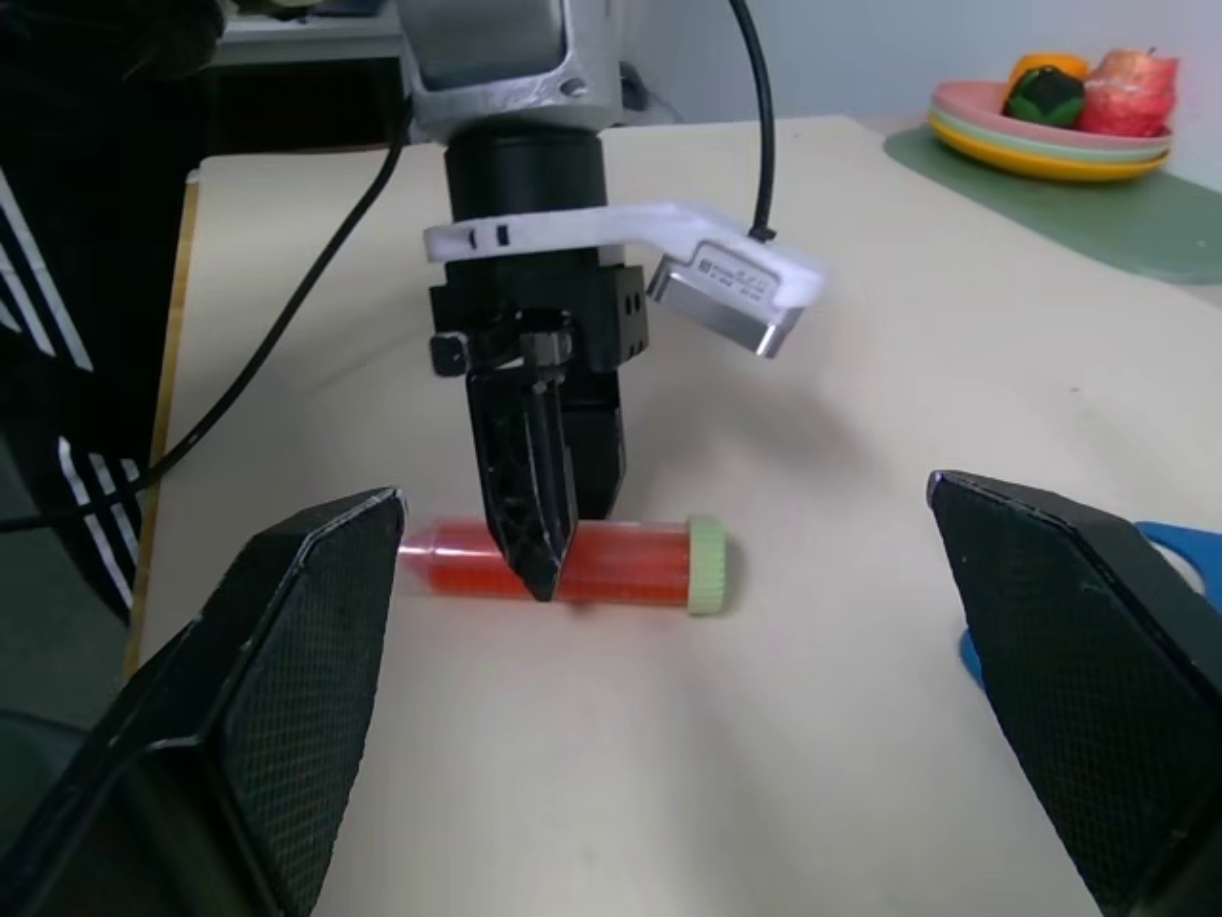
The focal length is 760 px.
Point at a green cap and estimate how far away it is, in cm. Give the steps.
Position in the image: (707, 535)
Edges: (706, 614), (709, 519)
Span in the image = sqrt((709 - 706)^2 + (614 - 519)^2) = 95 px
True span: about 3.2 cm
Distance = focal length * true span / span in the image = 760 * 3.2 / 95 = 25.6 cm
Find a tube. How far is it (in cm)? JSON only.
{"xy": [621, 562], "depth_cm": 24.9}
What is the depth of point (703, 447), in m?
0.331
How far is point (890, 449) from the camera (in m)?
0.337
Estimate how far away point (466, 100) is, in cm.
20.1
